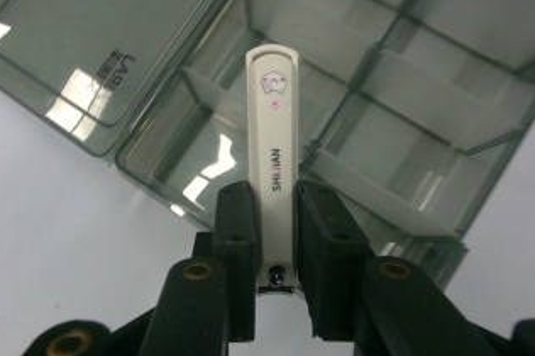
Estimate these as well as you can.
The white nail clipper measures 0.5 inches across.
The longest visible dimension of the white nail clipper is 2.5 inches.
